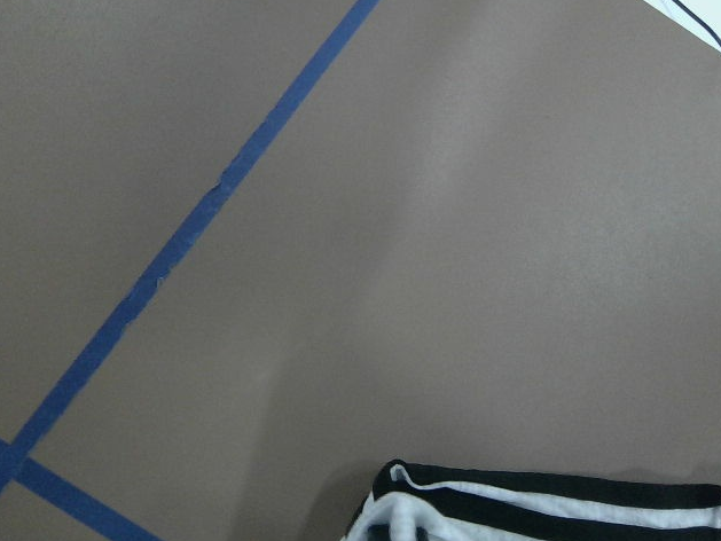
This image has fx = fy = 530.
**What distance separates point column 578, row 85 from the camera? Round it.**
The camera is separated from point column 578, row 85 by 31 cm.

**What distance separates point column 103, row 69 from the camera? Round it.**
The camera is separated from point column 103, row 69 by 26 cm.

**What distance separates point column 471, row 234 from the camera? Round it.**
The camera is separated from point column 471, row 234 by 28 cm.

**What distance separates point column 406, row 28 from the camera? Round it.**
The camera is separated from point column 406, row 28 by 30 cm.

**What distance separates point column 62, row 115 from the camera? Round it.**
The camera is separated from point column 62, row 115 by 25 cm.

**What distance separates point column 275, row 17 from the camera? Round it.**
The camera is separated from point column 275, row 17 by 29 cm.

